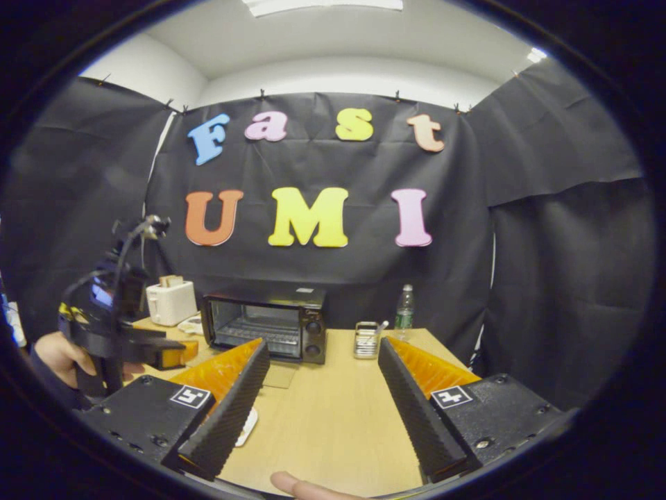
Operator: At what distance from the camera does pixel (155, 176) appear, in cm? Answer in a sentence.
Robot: The depth of pixel (155, 176) is 80.1cm.
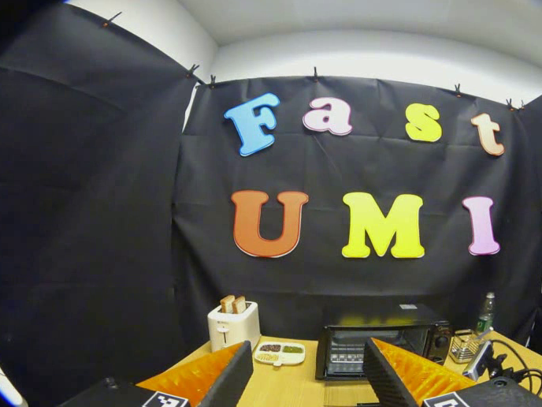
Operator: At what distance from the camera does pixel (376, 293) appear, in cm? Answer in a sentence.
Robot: The depth of pixel (376, 293) is 80.2cm.
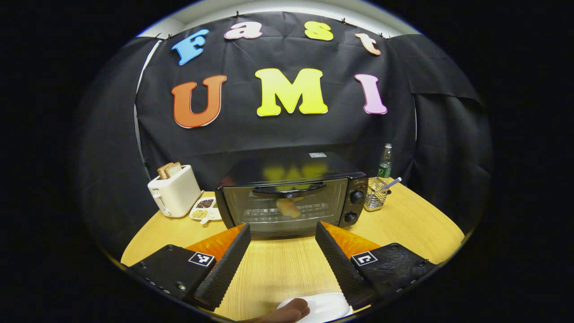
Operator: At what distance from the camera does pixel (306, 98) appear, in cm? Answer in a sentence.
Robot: The depth of pixel (306, 98) is 58.9cm.
